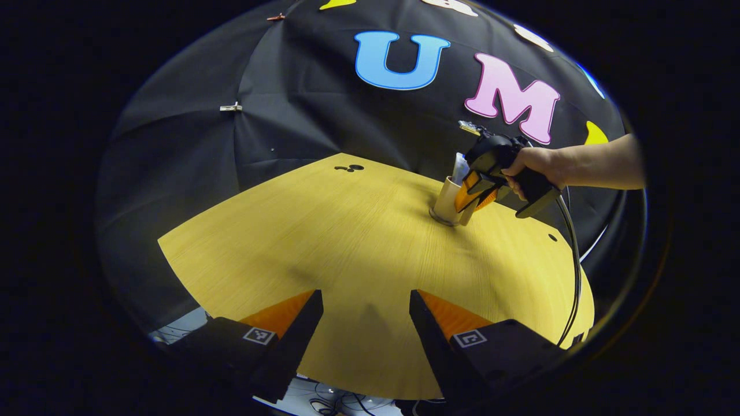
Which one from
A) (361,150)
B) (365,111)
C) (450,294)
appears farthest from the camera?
(361,150)

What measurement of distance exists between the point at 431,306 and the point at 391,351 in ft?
0.322

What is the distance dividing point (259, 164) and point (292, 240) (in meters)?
0.577

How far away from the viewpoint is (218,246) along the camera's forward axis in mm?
221

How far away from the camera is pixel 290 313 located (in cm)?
10.1

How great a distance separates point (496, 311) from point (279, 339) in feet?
0.976

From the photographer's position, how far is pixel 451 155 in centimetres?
59.6

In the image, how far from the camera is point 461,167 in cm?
35.1

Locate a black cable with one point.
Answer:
[577, 278]

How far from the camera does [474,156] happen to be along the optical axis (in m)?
0.228

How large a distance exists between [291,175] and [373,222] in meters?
0.299

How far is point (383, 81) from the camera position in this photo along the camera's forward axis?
0.472 metres

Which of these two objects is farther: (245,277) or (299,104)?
(299,104)

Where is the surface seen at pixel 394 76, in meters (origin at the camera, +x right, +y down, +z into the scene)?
(0.085, -0.509, 0.451)

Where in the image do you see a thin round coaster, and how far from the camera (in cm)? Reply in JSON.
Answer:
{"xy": [435, 216], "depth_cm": 42.1}

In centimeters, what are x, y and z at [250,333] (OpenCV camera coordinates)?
(-6.3, 7.3, 6.3)

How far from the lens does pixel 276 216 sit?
0.322 meters

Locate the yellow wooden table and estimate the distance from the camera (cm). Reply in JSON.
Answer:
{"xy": [347, 242], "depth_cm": 29.9}

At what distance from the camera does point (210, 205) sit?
0.550m

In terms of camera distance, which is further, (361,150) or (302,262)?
(361,150)
